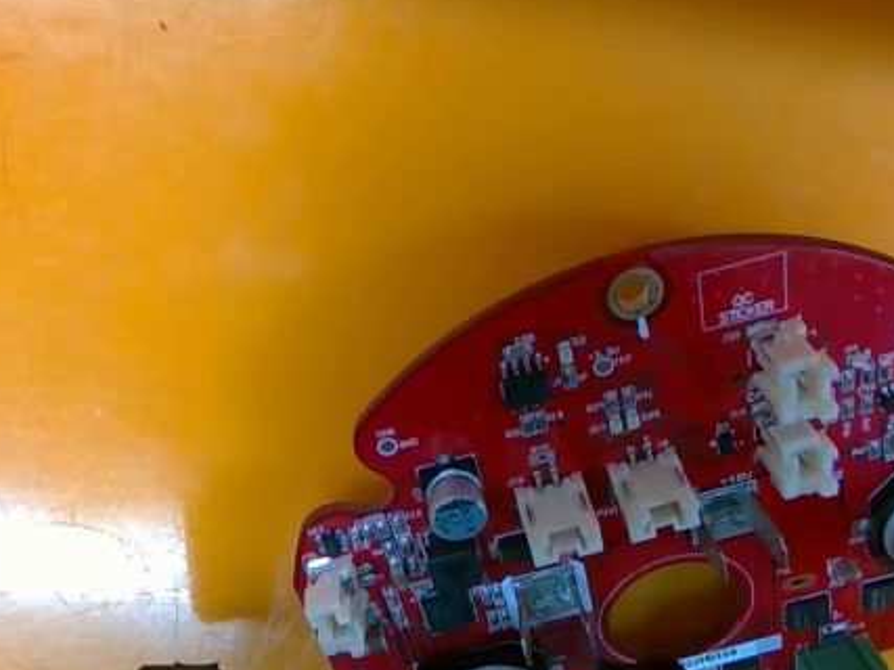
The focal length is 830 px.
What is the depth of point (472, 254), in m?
0.10
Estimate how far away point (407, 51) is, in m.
0.09
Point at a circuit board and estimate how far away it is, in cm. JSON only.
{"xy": [765, 415], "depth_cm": 9.2}
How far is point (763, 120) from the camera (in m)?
0.09
